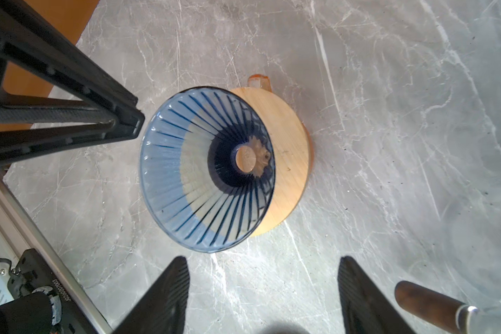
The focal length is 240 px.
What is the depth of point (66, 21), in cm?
44.6
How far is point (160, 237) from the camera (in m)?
0.33
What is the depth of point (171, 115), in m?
0.16
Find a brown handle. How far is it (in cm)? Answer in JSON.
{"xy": [426, 303], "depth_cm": 17.9}
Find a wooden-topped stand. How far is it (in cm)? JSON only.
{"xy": [290, 138], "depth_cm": 19.2}
